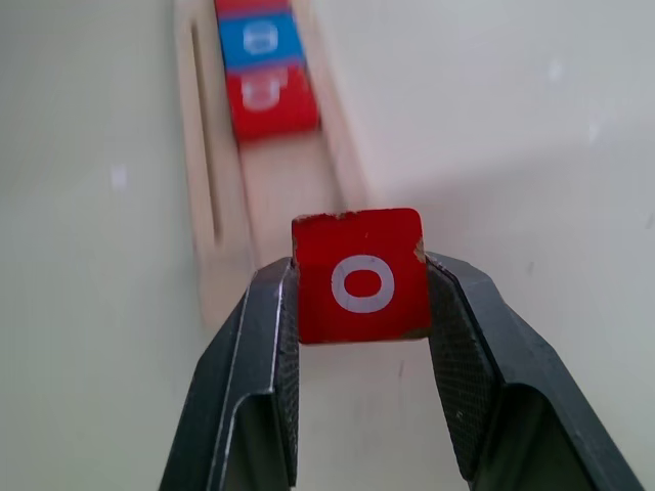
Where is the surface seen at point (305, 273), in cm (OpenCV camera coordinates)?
(-0.4, 0.7, 9.8)

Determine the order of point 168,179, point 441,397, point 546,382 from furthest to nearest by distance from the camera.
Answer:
1. point 168,179
2. point 441,397
3. point 546,382

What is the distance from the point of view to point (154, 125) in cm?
15.9

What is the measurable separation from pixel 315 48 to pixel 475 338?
0.15 m

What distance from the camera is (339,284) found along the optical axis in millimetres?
96

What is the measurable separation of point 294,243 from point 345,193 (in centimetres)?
4.8

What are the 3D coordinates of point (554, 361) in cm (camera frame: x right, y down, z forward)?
(3.5, 1.8, 6.0)

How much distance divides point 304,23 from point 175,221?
0.11 m

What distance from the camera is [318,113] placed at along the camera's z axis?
0.16 metres

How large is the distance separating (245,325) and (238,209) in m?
0.08

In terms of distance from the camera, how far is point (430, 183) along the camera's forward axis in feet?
0.47

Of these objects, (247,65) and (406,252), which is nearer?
(406,252)

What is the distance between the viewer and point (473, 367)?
65 mm

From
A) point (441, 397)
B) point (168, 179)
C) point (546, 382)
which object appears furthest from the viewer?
point (168, 179)

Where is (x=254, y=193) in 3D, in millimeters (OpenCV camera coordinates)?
(-24, -18, 143)

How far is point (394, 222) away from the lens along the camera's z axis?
9.9 cm

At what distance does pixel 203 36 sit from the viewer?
17.5 centimetres

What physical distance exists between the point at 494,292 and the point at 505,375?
0.062 ft

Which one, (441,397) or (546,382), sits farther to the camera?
(441,397)

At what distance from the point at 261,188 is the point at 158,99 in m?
0.06

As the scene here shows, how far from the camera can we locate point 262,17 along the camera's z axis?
17.2 centimetres

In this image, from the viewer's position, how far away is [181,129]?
0.16 metres

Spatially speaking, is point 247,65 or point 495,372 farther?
point 247,65
